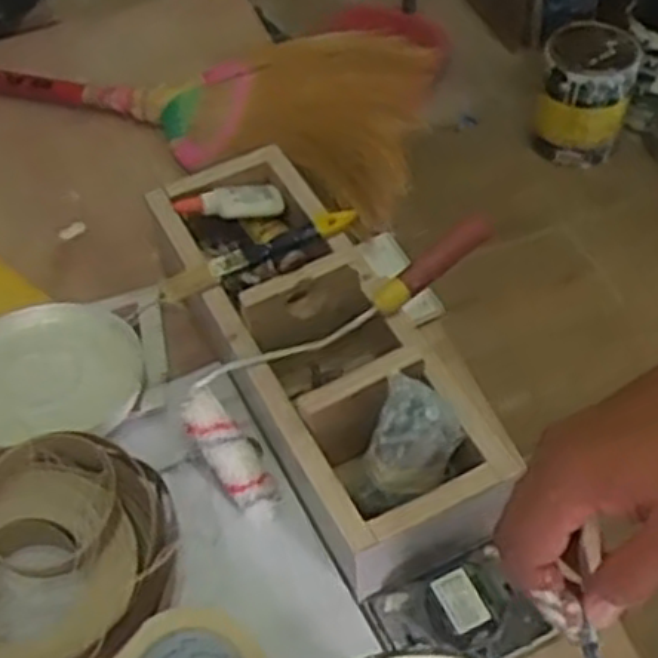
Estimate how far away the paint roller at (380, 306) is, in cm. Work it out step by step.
Edge pixels: (191, 395), (485, 220)
True size ≈ 27.0 cm
Size in the image = √((485 − 191)² + (395 − 220)²) = 342 px
Focal length ≈ 950 px
Depth = focal length × true size / size in the image = 950 × 27.0 / 342 = 75.0 cm
